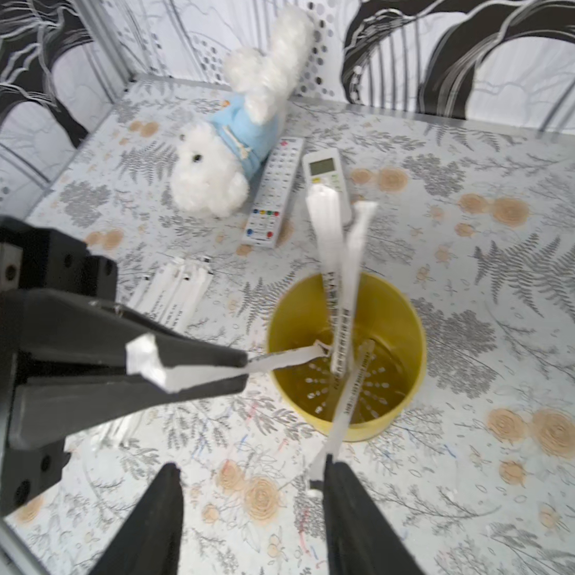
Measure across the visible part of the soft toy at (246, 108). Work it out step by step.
Physical size ≈ 30.3 cm
Edges: (191, 212), (299, 9)
Size in the image = sqrt((299 - 191)^2 + (212 - 9)^2) = 230 px
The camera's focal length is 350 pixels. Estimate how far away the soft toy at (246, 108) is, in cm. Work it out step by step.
Depth = focal length * physical size / size in the image = 350 * 30.3 / 230 = 46.1 cm
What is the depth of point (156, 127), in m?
0.686
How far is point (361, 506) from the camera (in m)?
0.075
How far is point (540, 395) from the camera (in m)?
0.344
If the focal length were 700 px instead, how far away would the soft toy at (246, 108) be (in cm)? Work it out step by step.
Depth = focal length * physical size / size in the image = 700 * 30.3 / 230 = 92.2 cm
